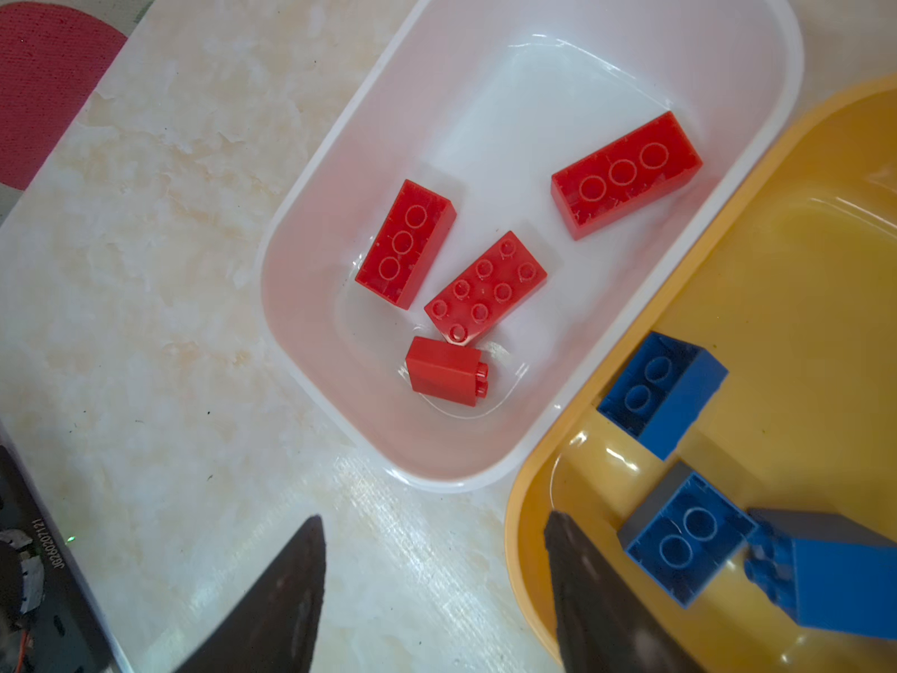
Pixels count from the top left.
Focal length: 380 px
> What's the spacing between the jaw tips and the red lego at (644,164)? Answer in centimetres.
The red lego at (644,164) is 19.0 cm away.
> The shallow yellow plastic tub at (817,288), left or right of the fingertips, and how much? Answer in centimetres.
Close to 18.8 cm to the right.
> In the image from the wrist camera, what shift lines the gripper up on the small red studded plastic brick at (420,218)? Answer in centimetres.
Move 0.6 cm to the left and 3.9 cm up.
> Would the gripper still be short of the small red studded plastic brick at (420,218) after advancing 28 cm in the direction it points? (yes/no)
no
